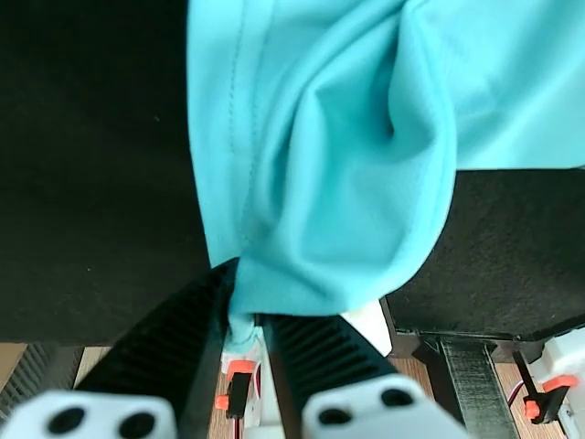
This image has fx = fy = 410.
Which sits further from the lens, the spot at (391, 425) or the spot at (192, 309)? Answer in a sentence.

As for the spot at (192, 309) and the spot at (391, 425), the farther away is the spot at (192, 309).

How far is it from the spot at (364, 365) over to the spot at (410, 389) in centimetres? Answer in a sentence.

The spot at (364, 365) and the spot at (410, 389) sit about 1.2 cm from each other.

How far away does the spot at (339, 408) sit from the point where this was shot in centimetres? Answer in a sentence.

The image puts the spot at (339, 408) at a depth of 7.7 cm.

